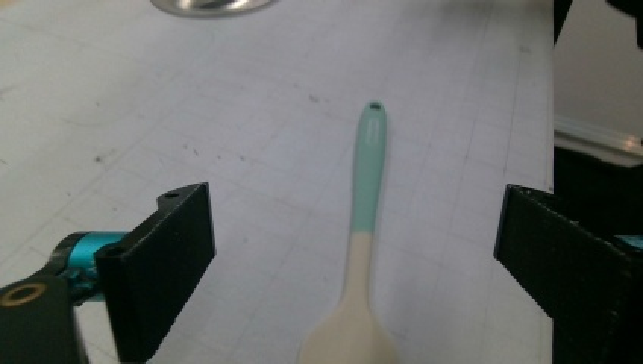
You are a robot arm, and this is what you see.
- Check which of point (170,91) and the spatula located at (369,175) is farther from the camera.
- point (170,91)
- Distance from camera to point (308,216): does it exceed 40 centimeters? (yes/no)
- no
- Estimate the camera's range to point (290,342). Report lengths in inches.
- 5.5 inches
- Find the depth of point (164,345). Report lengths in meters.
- 0.140 meters
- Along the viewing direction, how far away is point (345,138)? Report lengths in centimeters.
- 21.9 centimeters
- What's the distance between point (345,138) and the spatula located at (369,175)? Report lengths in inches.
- 1.4 inches
